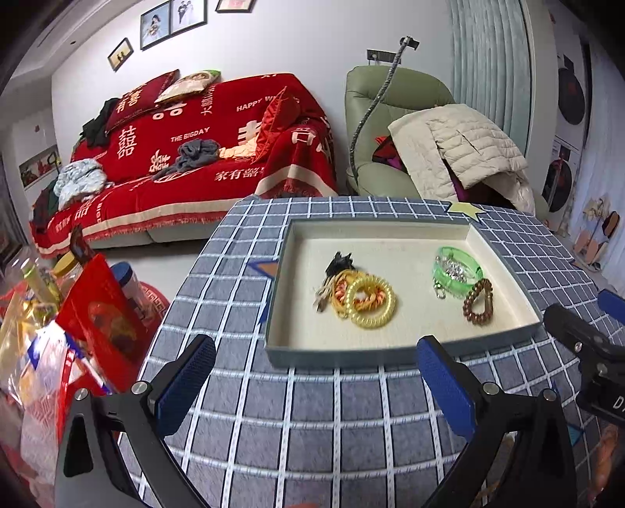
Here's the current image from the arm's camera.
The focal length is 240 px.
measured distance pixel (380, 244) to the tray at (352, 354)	203 mm
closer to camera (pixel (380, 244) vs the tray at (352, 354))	The tray at (352, 354)
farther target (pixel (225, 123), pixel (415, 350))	Pixel (225, 123)
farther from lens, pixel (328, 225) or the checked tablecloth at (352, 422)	Pixel (328, 225)
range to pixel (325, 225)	344 mm
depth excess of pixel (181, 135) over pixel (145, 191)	284 mm
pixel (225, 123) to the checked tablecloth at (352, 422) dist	1665 mm
